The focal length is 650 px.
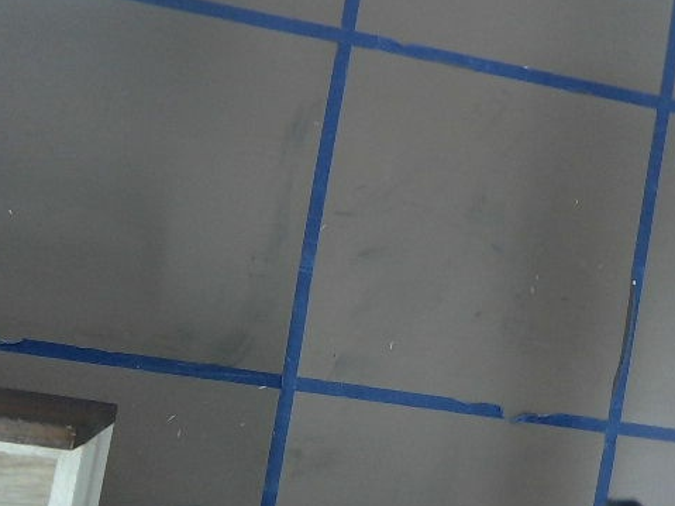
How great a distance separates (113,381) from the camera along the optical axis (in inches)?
16.91

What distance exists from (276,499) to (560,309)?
0.239 meters

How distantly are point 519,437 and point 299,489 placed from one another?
16.0 cm

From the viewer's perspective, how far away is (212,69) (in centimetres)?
43.8

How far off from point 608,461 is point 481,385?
0.113 meters

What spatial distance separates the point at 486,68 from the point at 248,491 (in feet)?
1.096

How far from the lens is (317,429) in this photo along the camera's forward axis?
1.458 feet

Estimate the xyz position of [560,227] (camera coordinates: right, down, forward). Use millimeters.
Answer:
(159, -18, 465)

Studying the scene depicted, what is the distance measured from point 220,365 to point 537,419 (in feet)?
0.746

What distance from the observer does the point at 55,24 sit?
0.428 meters

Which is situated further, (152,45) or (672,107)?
(672,107)

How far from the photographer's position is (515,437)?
46.0 cm

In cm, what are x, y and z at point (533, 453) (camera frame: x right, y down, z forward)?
(14.0, 14.4, 46.2)

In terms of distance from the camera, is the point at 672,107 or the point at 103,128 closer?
the point at 103,128

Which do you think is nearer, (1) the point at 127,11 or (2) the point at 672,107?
(1) the point at 127,11

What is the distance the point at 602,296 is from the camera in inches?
18.44

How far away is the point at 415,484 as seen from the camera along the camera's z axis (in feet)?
1.481

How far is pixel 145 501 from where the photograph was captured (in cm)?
43.1

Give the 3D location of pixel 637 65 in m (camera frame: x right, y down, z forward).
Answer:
(0.216, -0.135, 0.473)

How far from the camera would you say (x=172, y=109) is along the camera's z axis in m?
0.435

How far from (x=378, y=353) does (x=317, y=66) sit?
19.9cm
